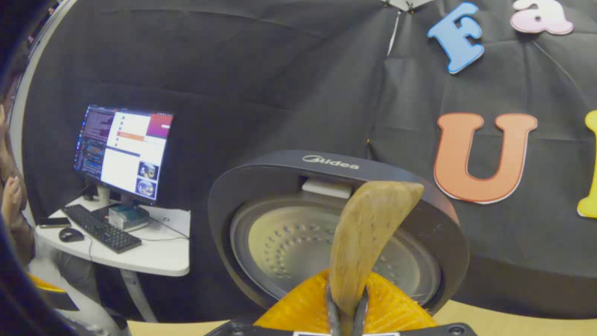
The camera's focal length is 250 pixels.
<question>Report the depth value at the surface at 439,132. (Unit: centimetres) Tell me briefly.</question>
<answer>76.1 cm from the camera.</answer>
<question>Report the depth value at the surface at 477,210. (Unit: centimetres) Tell me briefly.</question>
<answer>56.3 cm from the camera.</answer>
<question>Report the depth value at the surface at 174,53. (Unit: centimetres) Tell me briefly.</question>
<answer>98.5 cm from the camera.</answer>
<question>Report the depth value at the surface at 510,156. (Unit: centimetres) Tell me briefly.</question>
<answer>50.4 cm from the camera.</answer>
<question>Report the depth value at the surface at 298,188. (Unit: centimetres) Tell me briefly.</question>
<answer>13.7 cm from the camera.</answer>
<question>Report the depth value at the surface at 262,149. (Unit: centimetres) Tell me briefly.</question>
<answer>100.4 cm from the camera.</answer>
<question>From the camera, how far is the surface at 477,110 in centimetres? Tell me briefly.</question>
<answer>63.8 cm.</answer>
